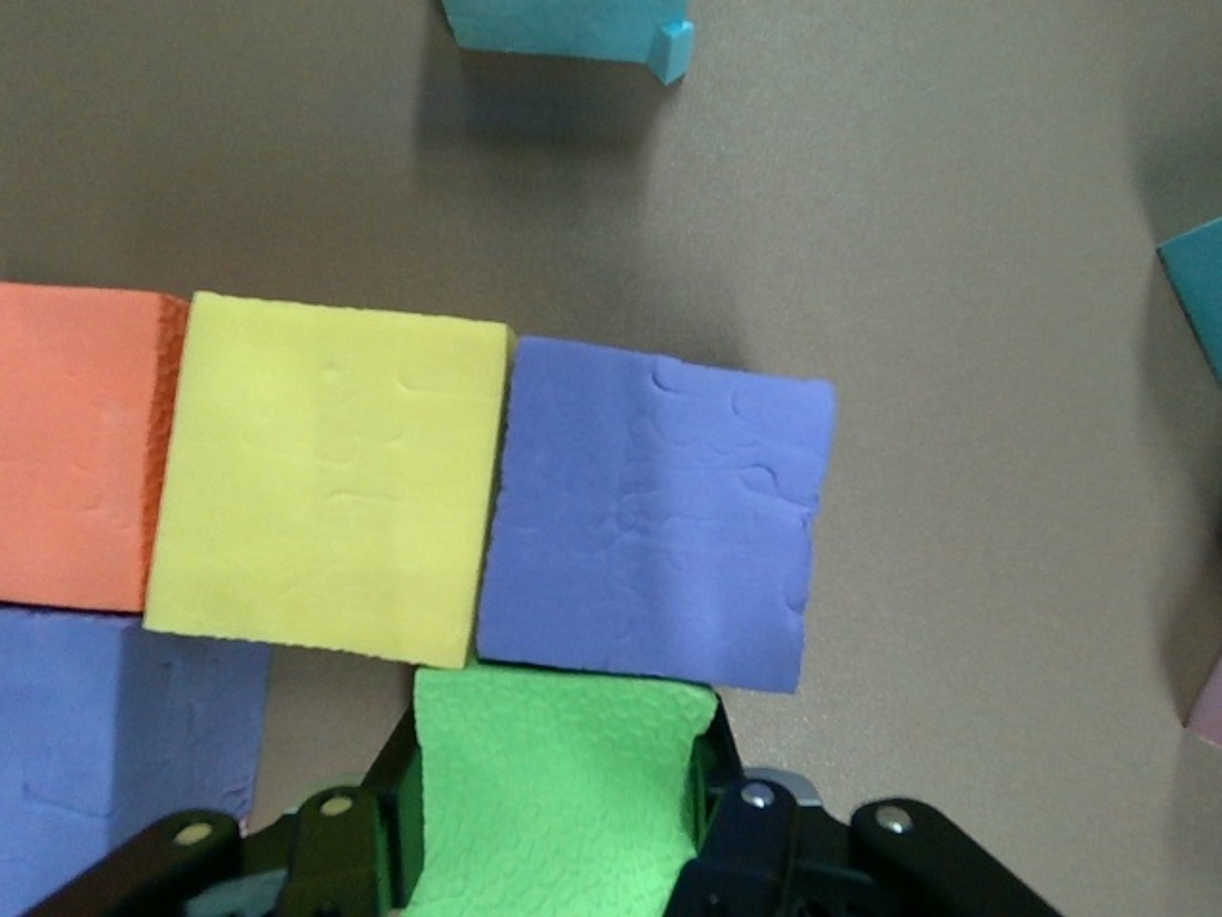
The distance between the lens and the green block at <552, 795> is 0.130 m.
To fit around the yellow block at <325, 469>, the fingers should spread 0.058 m.
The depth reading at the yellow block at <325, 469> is 0.132 m.
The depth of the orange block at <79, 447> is 0.132 m.
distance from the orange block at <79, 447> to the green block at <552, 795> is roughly 0.106 m
